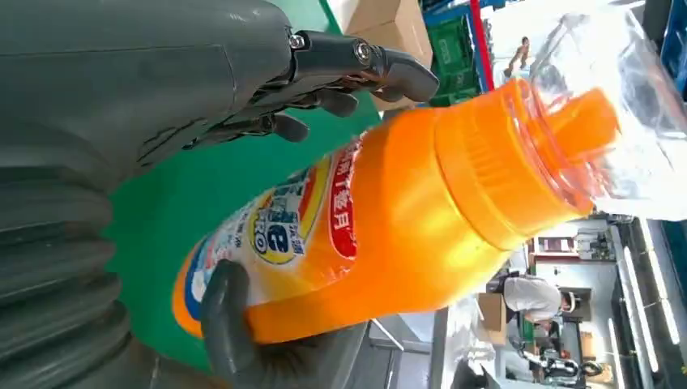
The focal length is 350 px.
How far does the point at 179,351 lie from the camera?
344 mm

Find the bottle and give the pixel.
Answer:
(390, 220)

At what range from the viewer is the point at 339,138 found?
666 millimetres

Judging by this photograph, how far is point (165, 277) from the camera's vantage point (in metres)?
0.34

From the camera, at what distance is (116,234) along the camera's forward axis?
0.986 feet
